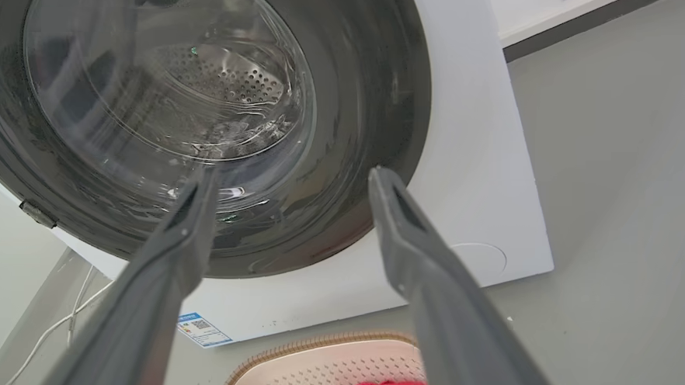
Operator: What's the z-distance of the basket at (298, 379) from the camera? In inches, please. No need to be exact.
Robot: 23
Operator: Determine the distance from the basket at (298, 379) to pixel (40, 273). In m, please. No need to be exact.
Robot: 1.08
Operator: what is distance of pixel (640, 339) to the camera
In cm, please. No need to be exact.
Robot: 54
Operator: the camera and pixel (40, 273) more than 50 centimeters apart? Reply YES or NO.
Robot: YES.
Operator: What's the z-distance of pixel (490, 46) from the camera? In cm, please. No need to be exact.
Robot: 36
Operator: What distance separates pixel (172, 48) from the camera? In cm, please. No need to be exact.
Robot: 39
